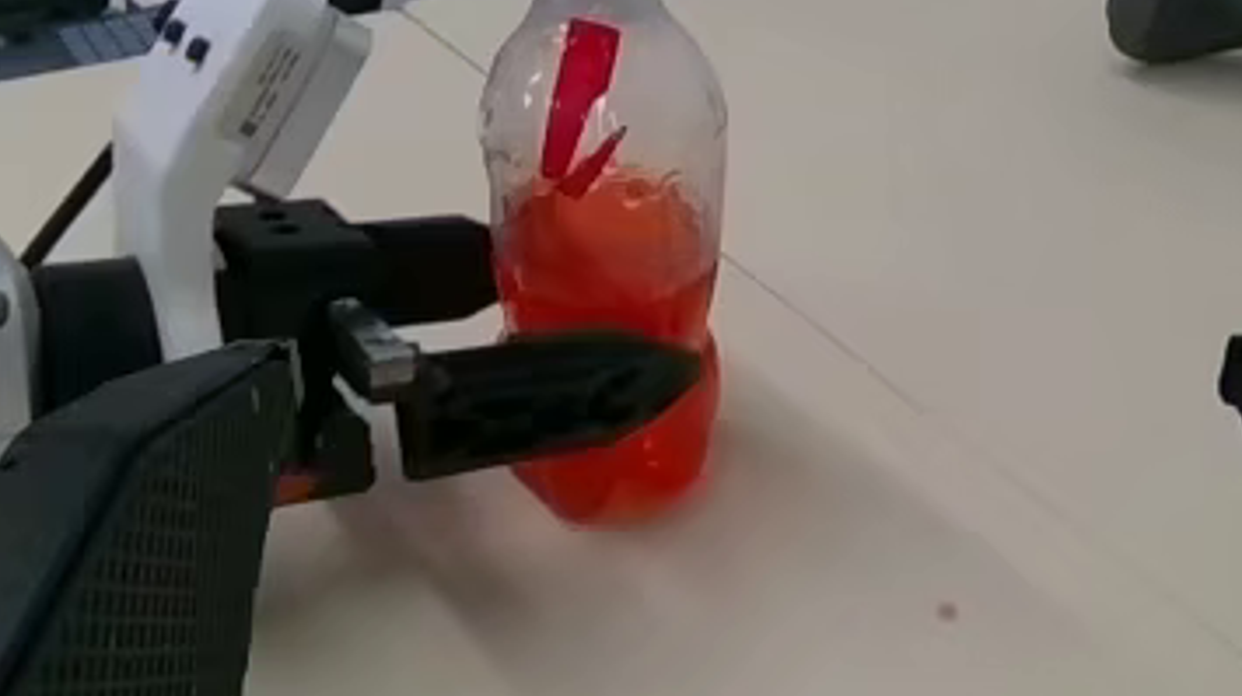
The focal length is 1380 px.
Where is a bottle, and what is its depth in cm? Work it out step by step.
Position in the image: (600, 103)
Edge pixels: (491, 201), (722, 201)
Size in the image = 722 - 491 = 231 px
True size ≈ 5.3 cm
Distance from the camera = focal length × true size / size in the image = 1380 × 5.3 / 231 = 31.7 cm
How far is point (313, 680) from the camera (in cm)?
30.1
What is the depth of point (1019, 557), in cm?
33.8
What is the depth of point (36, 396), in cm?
25.6
